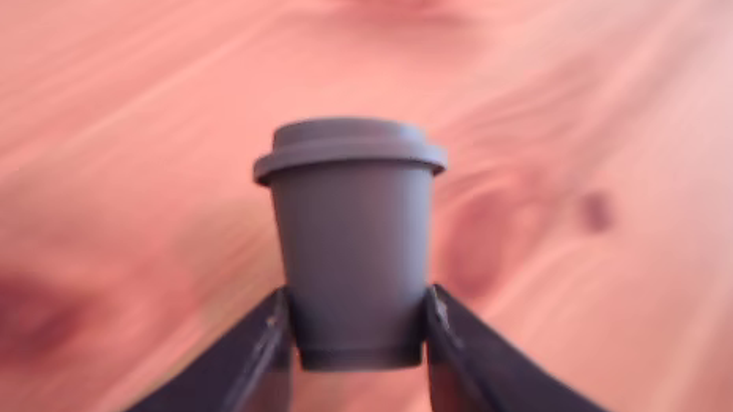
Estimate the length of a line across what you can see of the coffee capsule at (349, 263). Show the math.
True size ≈ 4.1 cm
Endpoints: (349, 117), (349, 370)
Size in pixels = 370 − 117 = 253 px
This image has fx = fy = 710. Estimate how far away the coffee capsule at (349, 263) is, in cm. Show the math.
Distance = focal length × true size ÷ size in pixels = 710 × 4.1 ÷ 253 = 11.5 cm
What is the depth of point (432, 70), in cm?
19.7
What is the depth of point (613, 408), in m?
0.174
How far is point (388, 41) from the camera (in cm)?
19.6
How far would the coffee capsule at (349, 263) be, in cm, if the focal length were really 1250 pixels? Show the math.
Distance = focal length × true size ÷ size in pixels = 1250 × 4.1 ÷ 253 = 20.3 cm
